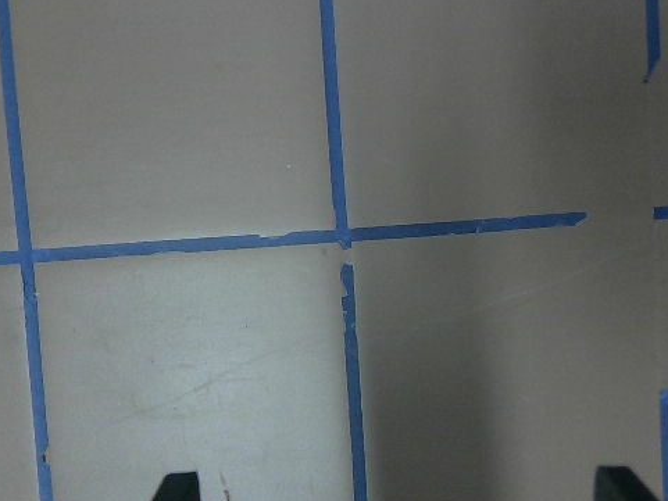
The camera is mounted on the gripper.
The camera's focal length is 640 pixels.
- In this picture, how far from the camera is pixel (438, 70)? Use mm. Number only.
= 484
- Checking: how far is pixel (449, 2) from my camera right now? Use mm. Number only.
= 482
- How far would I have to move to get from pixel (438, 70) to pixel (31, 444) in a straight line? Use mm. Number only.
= 423
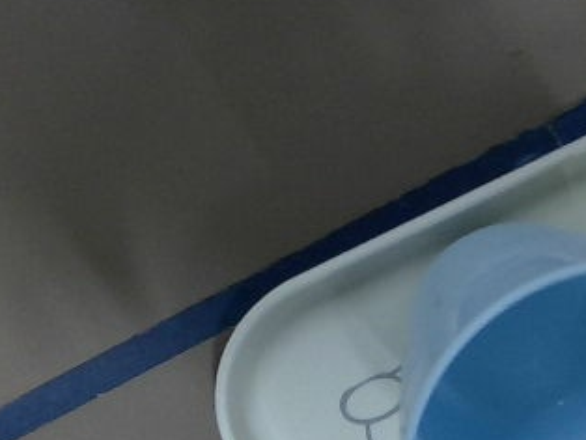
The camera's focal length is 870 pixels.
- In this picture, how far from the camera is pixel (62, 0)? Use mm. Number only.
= 214
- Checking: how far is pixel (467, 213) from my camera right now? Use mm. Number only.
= 216
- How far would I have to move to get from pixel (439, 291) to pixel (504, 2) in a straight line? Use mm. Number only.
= 74
